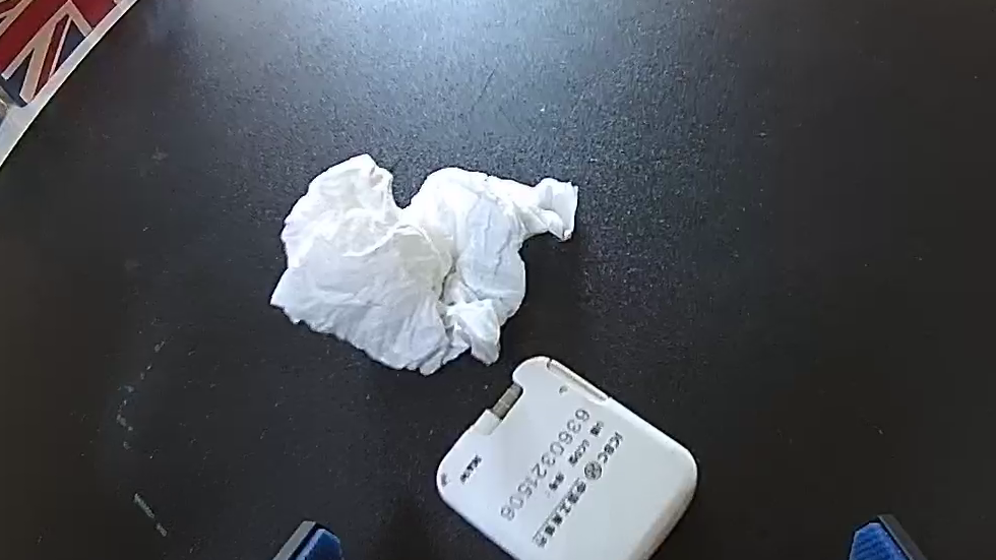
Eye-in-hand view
1. I need the width of the flat white square plastic case.
1.8 inches.
2. What's the 3D distance the flat white square plastic case seen at [567, 478] to the crumpled white tissue seen at [415, 264]?
2.2 inches.
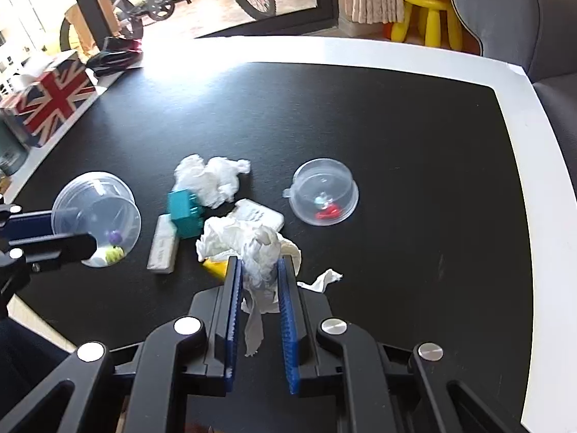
3. I need the width of the teal block.
1.1 inches.
4. What's the 3D distance the black table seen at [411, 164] to the Union Jack box seen at [52, 98]?
21.7 inches.
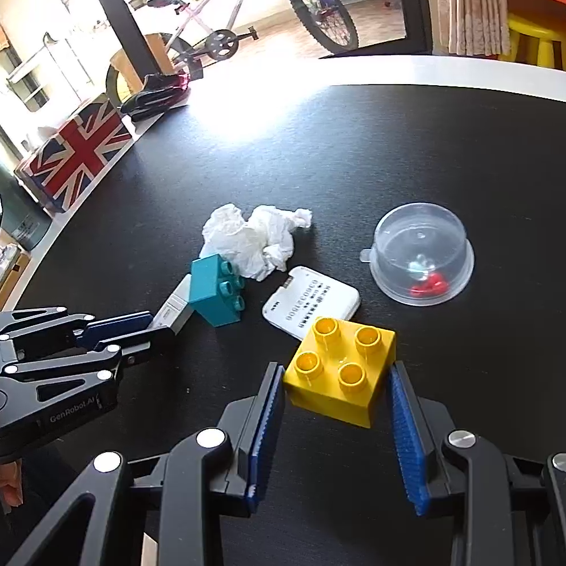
5. I need the width of the yellow brick.
1.2 inches.
